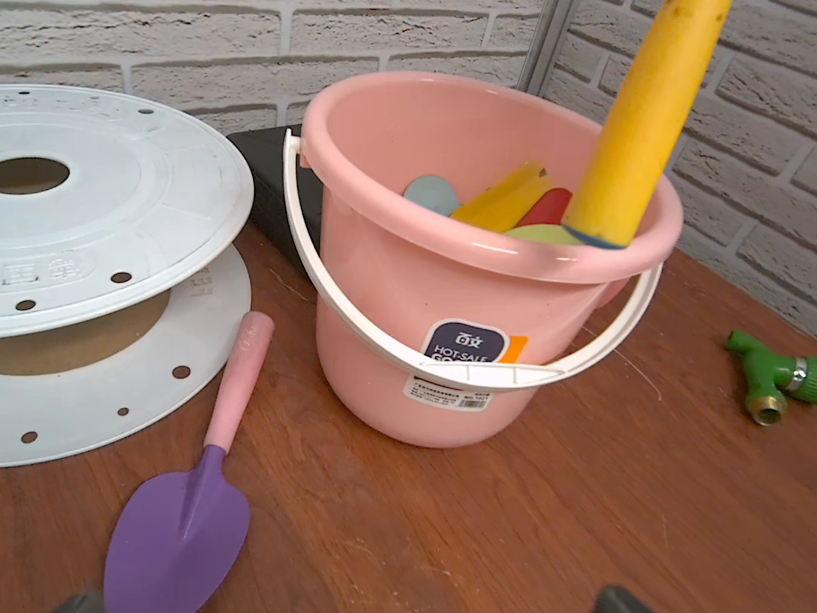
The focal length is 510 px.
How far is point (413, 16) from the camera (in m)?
0.607
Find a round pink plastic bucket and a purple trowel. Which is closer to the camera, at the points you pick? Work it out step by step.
Round pink plastic bucket: at (449, 307), depth: about 25.3 cm
Purple trowel: at (178, 536), depth: about 28.3 cm
Comparison: 25.3 < 28.3
Closer to the camera: round pink plastic bucket
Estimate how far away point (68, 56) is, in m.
0.446
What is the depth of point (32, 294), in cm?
26.1
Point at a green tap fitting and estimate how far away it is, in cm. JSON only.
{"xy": [800, 376], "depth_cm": 43.9}
